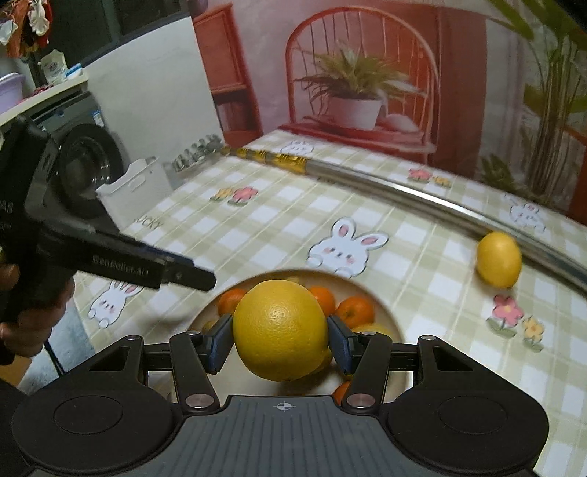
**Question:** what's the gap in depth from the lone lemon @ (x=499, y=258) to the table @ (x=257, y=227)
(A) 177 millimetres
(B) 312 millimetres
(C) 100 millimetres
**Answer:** (A)

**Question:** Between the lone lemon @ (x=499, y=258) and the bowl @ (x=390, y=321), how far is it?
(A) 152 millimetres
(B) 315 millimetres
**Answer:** (A)

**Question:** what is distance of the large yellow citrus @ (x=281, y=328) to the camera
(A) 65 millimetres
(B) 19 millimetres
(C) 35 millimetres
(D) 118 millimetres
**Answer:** (D)

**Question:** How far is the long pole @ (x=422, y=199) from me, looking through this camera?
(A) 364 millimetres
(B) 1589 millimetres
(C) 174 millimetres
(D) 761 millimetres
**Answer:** (A)

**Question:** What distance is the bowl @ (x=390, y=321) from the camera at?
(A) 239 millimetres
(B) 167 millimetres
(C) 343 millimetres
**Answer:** (A)

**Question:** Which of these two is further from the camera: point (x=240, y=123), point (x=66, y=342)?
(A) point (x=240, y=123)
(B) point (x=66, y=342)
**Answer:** (A)

